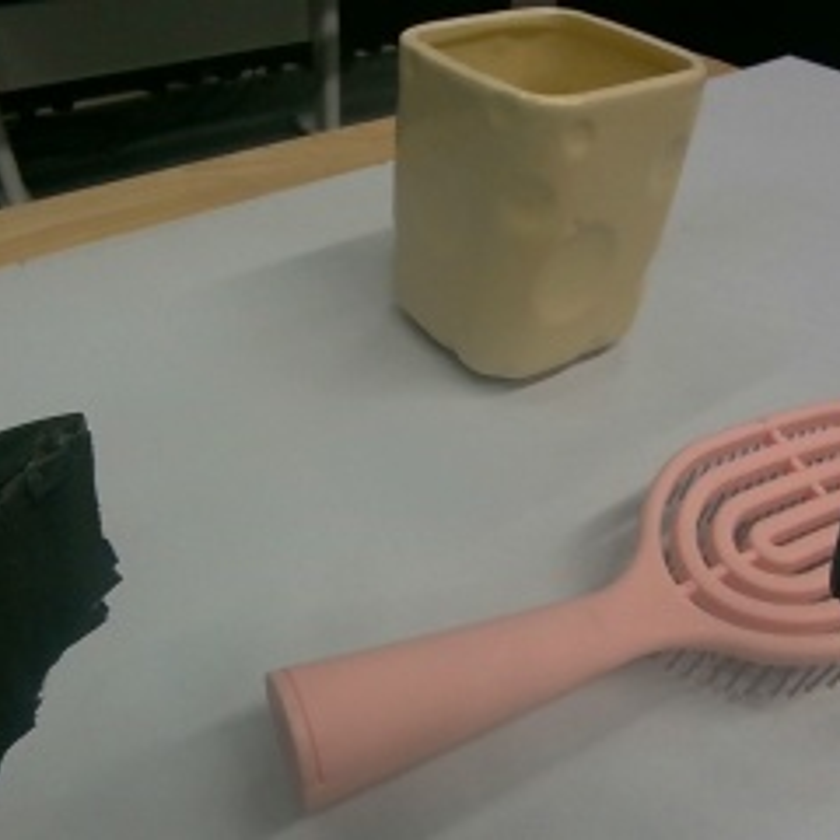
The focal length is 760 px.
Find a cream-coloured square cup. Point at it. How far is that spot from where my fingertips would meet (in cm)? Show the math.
Where the fingertips would meet: at (460, 471), depth: about 11.4 cm
Cream-coloured square cup: at (540, 187), depth: about 23.3 cm
Ahead = object depth - fingertip depth = 23.3 - 11.4 = 11.9 cm
Right of the fingertips: about 3.5 cm
Down from the fingertips: about -7.9 cm
Total distance = sqrt(ahead^2 + right^2 + down^2) = sqrt(11.9^2 + 3.5^2 + (-7.9)^2) = 14.7 cm
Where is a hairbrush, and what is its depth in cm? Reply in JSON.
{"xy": [600, 614], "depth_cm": 19.3}
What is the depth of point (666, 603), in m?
0.196
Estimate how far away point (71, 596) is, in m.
0.082
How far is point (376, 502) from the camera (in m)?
0.250
